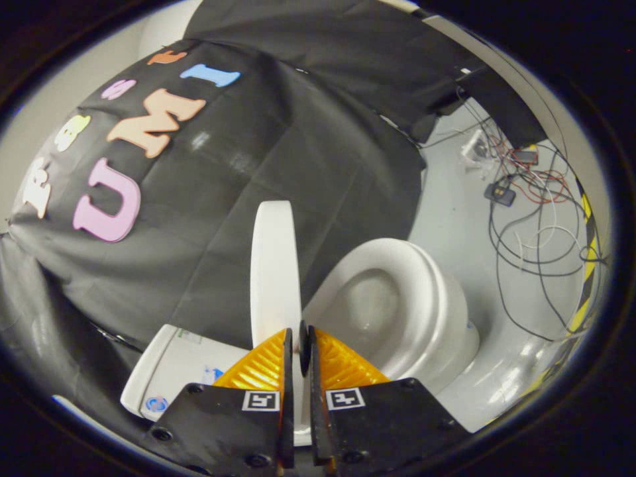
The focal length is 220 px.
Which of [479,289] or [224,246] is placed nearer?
[479,289]

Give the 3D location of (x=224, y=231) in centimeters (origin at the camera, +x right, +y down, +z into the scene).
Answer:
(-30.1, -2.8, 65.5)

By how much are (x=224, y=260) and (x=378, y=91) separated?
3.488 ft

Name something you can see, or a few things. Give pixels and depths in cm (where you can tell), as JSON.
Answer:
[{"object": "grey floor", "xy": [454, 218], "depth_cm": 61.4}, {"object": "tank", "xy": [173, 375]}, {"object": "bowl", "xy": [395, 305]}]

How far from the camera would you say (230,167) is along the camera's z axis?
0.658 meters

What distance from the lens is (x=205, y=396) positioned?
0.179 feet

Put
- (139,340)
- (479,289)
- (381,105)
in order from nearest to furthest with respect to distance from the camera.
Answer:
1. (479,289)
2. (139,340)
3. (381,105)

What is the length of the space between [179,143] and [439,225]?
0.951 metres

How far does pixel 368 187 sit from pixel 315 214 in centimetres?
29.0

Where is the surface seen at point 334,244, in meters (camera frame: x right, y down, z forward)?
(0.061, 0.026, 0.805)

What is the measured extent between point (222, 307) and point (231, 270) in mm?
149

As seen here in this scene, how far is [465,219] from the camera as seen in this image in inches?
22.16

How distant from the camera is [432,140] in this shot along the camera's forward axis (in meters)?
0.898

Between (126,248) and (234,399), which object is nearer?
(234,399)

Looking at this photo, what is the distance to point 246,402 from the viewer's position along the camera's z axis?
0.056m

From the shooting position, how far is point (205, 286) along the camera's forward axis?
0.622 meters

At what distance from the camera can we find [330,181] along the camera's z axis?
813 millimetres

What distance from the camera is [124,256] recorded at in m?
0.510
